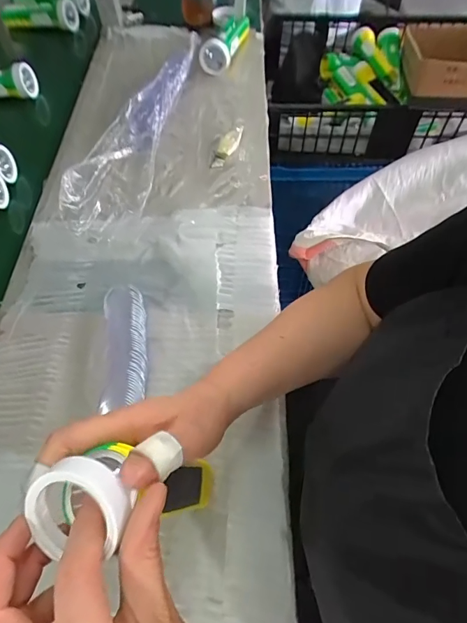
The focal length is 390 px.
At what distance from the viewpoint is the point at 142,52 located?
75.3 centimetres

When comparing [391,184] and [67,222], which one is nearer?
[67,222]

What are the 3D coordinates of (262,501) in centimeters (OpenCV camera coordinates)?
(2.6, 17.2, 35.0)

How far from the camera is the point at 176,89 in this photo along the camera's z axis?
2.060 feet

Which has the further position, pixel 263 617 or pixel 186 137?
pixel 186 137

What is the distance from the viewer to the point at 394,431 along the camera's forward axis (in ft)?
0.701

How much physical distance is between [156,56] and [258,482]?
2.501 feet

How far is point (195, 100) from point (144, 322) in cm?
42.4

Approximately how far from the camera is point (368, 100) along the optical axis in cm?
86.2

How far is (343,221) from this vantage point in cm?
63.8

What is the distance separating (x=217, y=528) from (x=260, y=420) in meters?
0.107

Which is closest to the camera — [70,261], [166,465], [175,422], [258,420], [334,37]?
[166,465]

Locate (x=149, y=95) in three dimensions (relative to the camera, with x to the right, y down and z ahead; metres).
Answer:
(-0.131, -0.338, 0.603)

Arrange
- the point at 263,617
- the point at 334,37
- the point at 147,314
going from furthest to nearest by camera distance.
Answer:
the point at 334,37 → the point at 147,314 → the point at 263,617

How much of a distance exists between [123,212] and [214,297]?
0.615 feet

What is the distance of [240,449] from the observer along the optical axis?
0.382 meters

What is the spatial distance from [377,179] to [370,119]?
0.270 metres

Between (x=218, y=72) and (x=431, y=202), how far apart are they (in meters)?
0.433

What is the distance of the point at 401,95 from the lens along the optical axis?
1.001 m

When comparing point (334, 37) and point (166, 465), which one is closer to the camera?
point (166, 465)

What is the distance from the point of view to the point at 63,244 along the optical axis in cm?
51.3

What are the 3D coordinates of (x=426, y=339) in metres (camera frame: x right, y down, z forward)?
(0.122, 0.018, 0.246)

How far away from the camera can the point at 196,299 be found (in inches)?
18.23
